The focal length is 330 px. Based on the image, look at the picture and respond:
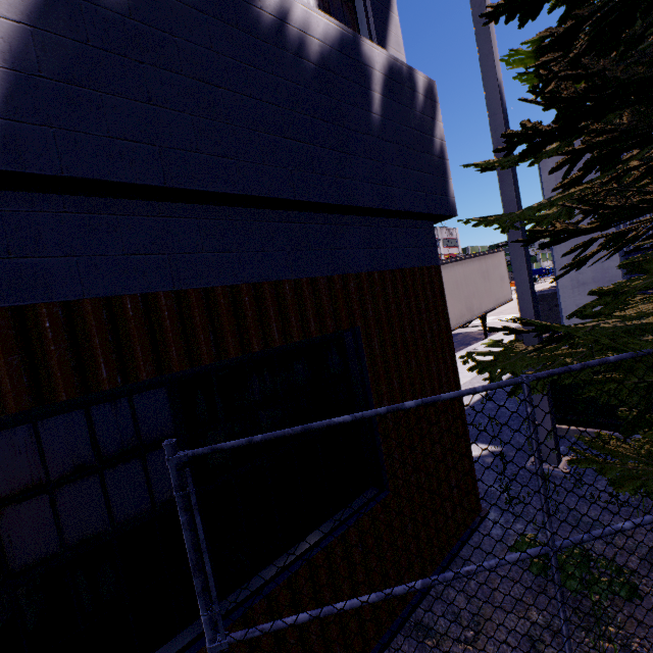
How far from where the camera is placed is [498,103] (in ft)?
13.5

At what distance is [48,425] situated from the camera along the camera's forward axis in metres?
1.55

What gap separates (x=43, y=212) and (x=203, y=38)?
1.33 meters

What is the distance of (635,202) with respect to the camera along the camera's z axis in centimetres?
182

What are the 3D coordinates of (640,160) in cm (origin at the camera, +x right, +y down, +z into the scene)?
(212, -112, 220)

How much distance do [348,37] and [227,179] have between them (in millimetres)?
1907

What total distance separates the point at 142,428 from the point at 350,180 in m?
2.23

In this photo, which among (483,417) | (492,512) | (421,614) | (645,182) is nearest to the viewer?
(645,182)

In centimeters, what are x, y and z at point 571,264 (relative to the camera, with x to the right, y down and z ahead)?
(226, -57, 301)

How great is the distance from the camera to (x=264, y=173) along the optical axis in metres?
2.06

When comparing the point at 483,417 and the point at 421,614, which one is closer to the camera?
the point at 421,614

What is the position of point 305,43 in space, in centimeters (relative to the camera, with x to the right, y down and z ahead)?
(-15, -207, 238)

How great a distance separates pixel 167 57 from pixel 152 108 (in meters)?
0.33

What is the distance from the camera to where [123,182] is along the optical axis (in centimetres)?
154

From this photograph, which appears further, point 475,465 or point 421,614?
point 475,465

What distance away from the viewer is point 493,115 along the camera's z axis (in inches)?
165

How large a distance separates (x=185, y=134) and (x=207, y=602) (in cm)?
249

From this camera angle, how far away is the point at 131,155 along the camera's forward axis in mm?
1570

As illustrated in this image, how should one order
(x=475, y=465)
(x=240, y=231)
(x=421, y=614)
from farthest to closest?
(x=475, y=465), (x=421, y=614), (x=240, y=231)

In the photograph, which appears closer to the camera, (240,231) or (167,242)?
(167,242)

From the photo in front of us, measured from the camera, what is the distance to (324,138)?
7.97 ft

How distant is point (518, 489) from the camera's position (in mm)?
4160

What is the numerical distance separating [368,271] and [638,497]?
3.90 m
